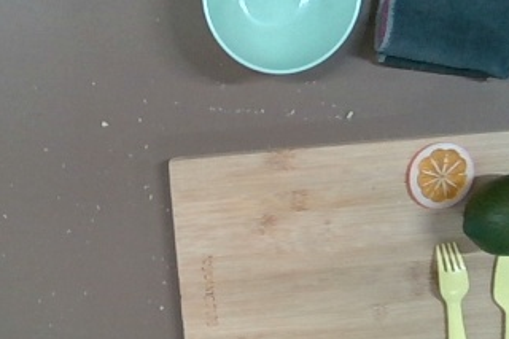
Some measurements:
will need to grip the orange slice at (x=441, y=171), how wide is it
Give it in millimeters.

Approx. 57 mm.

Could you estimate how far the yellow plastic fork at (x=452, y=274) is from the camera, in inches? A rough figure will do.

Approx. 21 in.

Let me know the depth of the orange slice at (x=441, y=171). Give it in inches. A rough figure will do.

Approx. 21 in.

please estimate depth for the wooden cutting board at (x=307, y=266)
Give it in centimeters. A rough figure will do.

Approx. 55 cm.

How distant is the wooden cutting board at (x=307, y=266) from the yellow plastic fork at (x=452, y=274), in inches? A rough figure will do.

Approx. 5 in.

